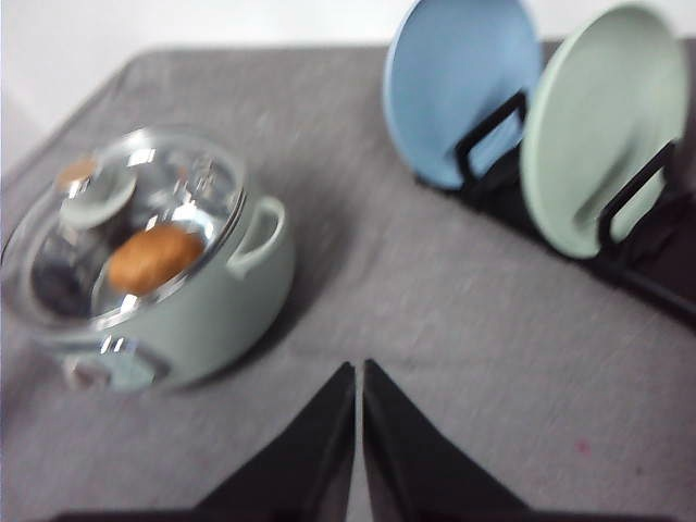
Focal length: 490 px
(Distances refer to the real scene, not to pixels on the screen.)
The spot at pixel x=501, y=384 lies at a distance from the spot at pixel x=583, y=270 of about 14 centimeters.
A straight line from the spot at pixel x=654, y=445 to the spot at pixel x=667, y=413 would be 3 centimeters long.
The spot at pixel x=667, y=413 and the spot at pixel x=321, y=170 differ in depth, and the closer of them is the spot at pixel x=667, y=413.
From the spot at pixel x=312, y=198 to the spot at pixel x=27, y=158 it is 58 centimeters.
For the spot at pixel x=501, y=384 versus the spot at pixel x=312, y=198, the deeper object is the spot at pixel x=312, y=198.
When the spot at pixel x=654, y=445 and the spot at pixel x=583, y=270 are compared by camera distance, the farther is the spot at pixel x=583, y=270.
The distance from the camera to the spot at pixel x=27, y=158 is 85 centimeters.
